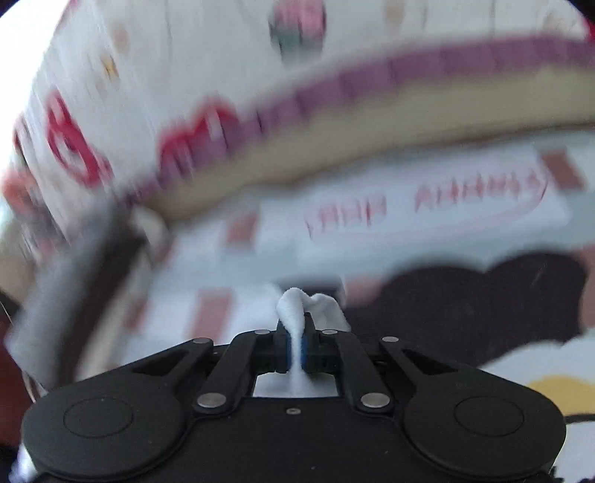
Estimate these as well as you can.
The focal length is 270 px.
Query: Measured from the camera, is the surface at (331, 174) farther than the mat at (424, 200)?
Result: yes
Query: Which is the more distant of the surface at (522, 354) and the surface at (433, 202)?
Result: the surface at (433, 202)
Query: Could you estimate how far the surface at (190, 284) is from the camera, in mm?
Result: about 380 mm
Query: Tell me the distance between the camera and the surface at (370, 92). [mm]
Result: about 253 mm
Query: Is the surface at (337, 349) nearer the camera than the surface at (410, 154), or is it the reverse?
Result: the surface at (337, 349)
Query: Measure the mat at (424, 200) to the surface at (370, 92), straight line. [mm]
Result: about 132 mm
